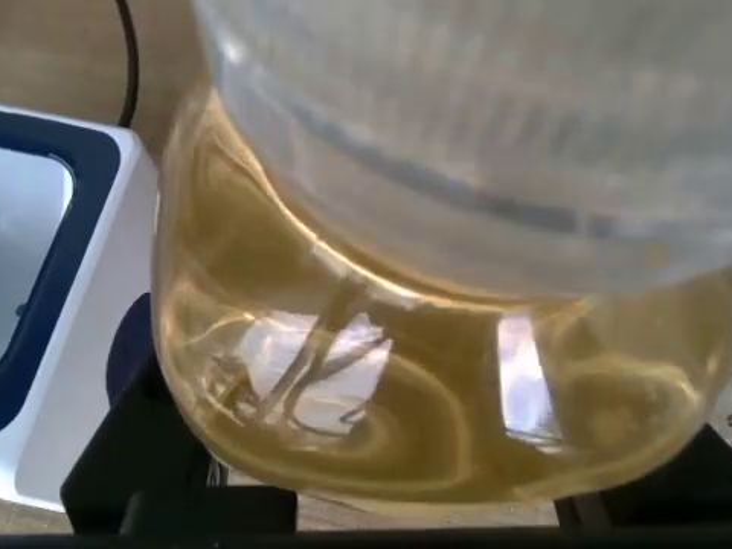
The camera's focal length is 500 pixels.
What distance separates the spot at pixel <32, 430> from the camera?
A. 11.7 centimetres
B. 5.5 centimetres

A.

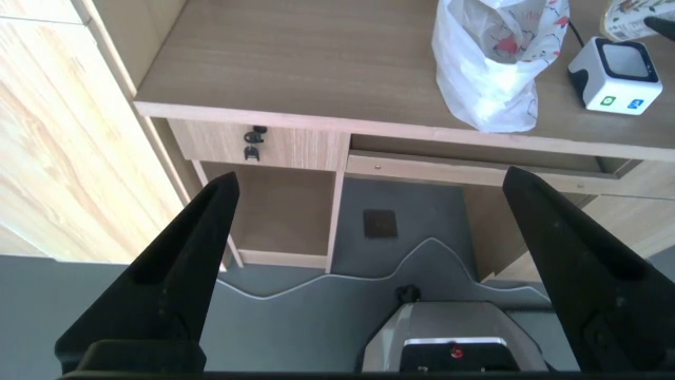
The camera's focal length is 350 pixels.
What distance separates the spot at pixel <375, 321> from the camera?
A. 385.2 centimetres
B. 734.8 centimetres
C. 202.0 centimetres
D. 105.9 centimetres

D.

